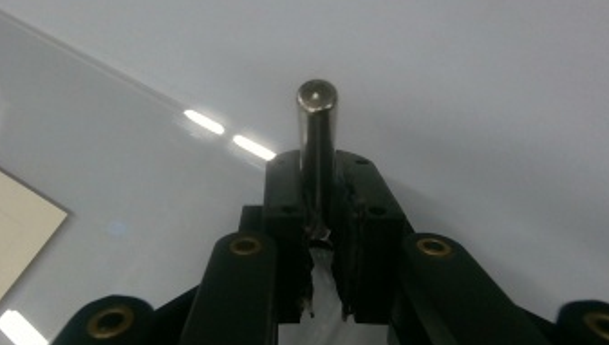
[INFO] the point at <76, 62> depth value: 159 mm
[INFO] the point at <331, 143> depth value: 83 mm
[INFO] the point at <476, 138> depth value: 132 mm
[INFO] the point at <494, 62> depth value: 145 mm
[INFO] the point at <244, 237> depth value: 74 mm
